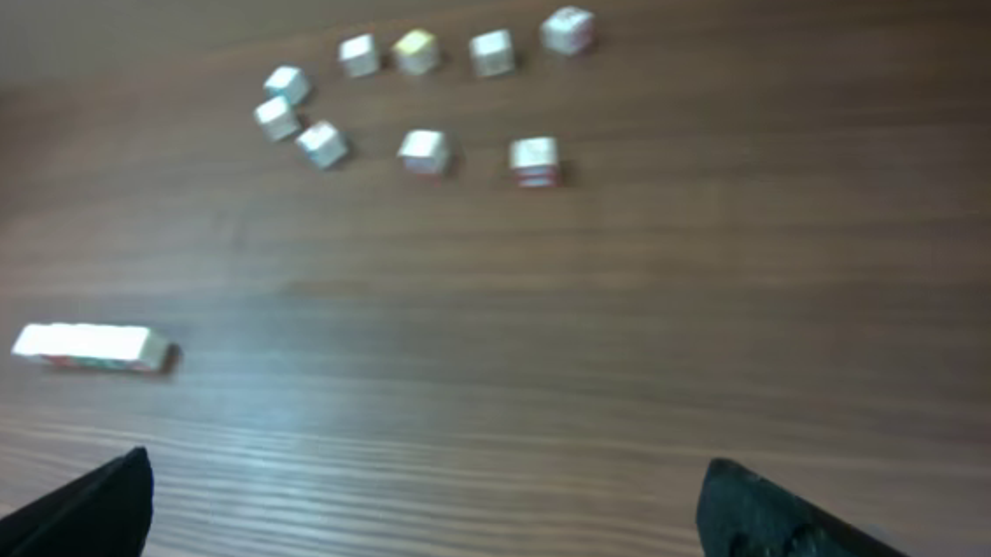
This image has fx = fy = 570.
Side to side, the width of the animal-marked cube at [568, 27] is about 5cm.
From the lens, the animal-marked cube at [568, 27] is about 55cm away.
